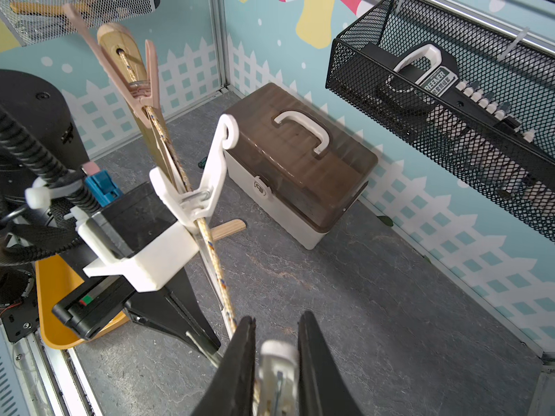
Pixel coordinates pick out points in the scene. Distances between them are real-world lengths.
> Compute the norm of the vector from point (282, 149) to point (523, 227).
0.483 meters
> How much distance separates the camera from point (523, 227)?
0.457 meters
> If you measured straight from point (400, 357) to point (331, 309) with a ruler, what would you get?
0.164 meters
